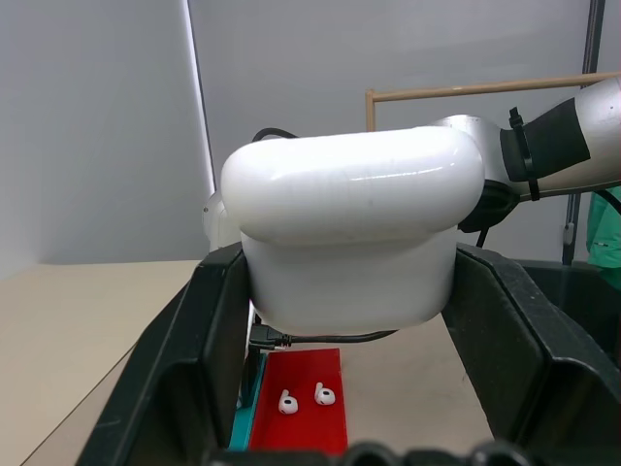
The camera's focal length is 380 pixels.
Query: What is the distance between the camera and the spot at (386,280), in centimetres? Round it. Write numbers in words.
Result: Nine centimetres
Query: What is the distance between the camera and the spot at (582,103), in centimetres? Round it. Write numbers in words.
Result: Twenty-five centimetres
Query: What is the distance between the camera and the spot at (259,157), in centimetres? Round it. Write numbers in words.
Result: Seven centimetres
